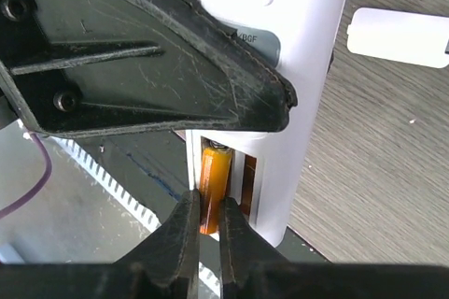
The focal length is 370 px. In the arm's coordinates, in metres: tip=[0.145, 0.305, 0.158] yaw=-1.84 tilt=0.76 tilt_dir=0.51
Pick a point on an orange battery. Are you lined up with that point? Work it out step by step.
Orange battery: pixel (217, 158)
Spot straight below the gripper: (325, 125)
Gap right in the picture ~ 0.010 m (measured in the arm's xy plane; from this camera angle, the point appears left of the landing spot)
Gap up in the picture ~ 0.024 m (measured in the arm's xy plane; from this camera angle, the point appears below the landing spot)
Picture right, in the arm's axes = (cos(yaw), sin(yaw)) = (cos(-1.84), sin(-1.84)) = (-0.266, -0.964)
Picture up, in the arm's axes = (-sin(yaw), cos(yaw)) = (0.964, -0.266)
Move = gap right * picture right + gap up * picture up = 0.010 * (-0.266, -0.964) + 0.024 * (0.964, -0.266) = (0.020, -0.016) m
New position = tip + move = (0.145, 0.305) + (0.020, -0.016) = (0.165, 0.289) m
Length of the move = sqrt(0.020**2 + (-0.016)**2) = 0.026 m
Lined up (within 0.02 m)? 0.026 >= 0.02, so no
